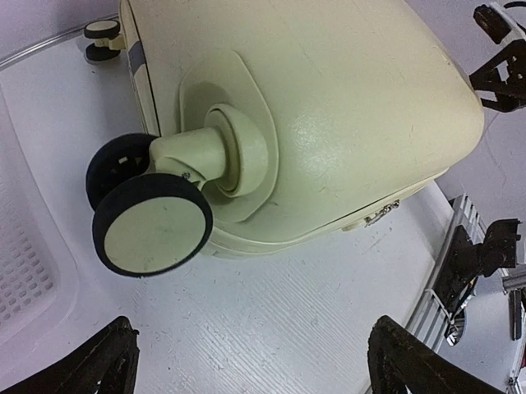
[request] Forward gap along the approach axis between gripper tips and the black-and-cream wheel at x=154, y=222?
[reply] 1.3 inches
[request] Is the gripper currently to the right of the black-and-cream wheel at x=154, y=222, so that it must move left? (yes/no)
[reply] Yes
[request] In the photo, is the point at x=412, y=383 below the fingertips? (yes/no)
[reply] Yes
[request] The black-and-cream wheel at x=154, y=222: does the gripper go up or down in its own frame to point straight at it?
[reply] Up
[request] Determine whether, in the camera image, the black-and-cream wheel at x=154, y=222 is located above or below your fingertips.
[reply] Above
